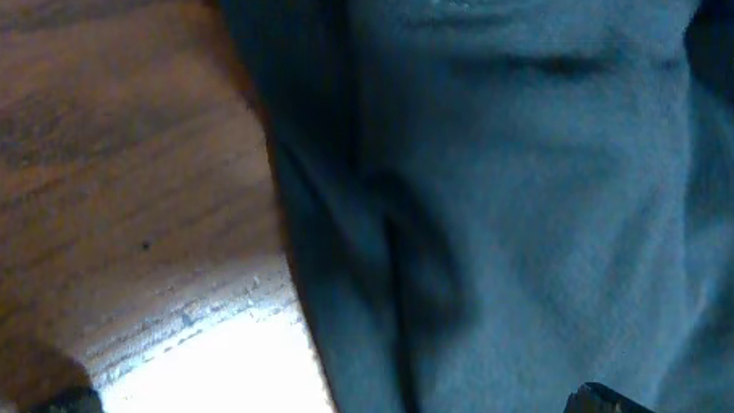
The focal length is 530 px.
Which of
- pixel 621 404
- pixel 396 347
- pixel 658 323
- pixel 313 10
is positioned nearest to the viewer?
pixel 621 404

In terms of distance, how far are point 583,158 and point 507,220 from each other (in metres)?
0.029

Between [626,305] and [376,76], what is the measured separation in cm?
11.4

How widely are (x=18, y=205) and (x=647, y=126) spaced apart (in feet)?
0.521

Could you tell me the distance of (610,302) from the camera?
0.164 metres

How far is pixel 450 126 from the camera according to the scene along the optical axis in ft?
0.407

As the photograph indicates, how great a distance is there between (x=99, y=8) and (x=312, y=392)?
0.292 feet

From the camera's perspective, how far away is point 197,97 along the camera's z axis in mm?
97

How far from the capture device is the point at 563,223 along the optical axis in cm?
14.7

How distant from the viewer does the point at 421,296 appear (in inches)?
5.04

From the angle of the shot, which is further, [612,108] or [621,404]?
[612,108]

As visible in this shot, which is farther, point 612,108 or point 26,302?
point 612,108

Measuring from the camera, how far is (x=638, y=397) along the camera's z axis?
183 millimetres

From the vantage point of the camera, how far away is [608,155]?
0.151 m

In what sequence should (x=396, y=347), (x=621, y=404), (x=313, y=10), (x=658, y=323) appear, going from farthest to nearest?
(x=658, y=323) → (x=396, y=347) → (x=313, y=10) → (x=621, y=404)

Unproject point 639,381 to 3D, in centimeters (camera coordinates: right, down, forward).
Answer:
(9.3, 6.0, 18.1)

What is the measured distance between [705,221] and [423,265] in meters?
0.124

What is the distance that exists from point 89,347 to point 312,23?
75mm

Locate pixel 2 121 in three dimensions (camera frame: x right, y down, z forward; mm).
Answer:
(-59, -14, 81)

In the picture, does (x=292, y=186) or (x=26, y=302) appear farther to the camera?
(x=292, y=186)

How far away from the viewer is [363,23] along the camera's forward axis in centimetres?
10.9

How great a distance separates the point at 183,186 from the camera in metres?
0.097

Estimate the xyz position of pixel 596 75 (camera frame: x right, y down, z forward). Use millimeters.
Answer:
(61, -35, 144)
